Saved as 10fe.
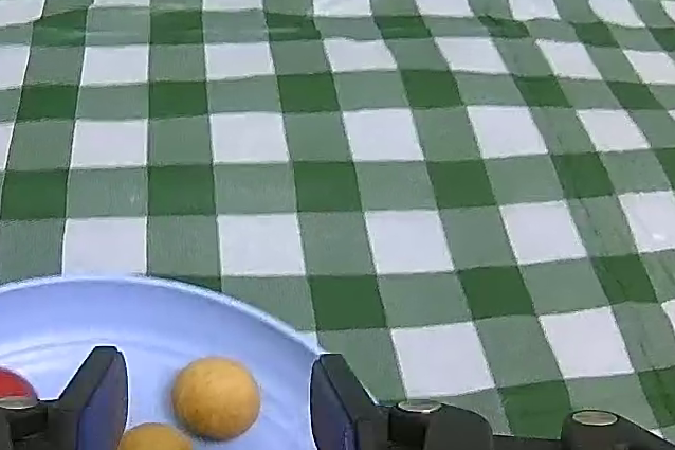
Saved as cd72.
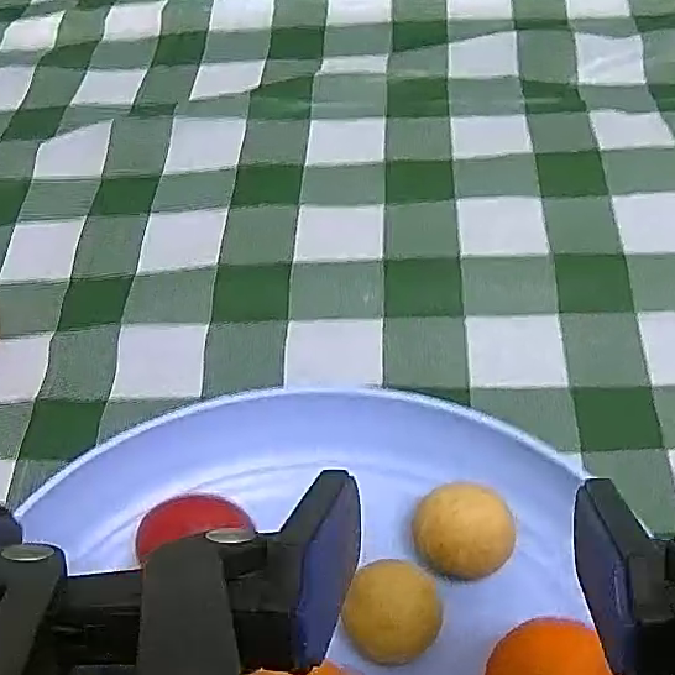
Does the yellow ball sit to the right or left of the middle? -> Right.
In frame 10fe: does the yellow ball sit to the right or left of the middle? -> Left.
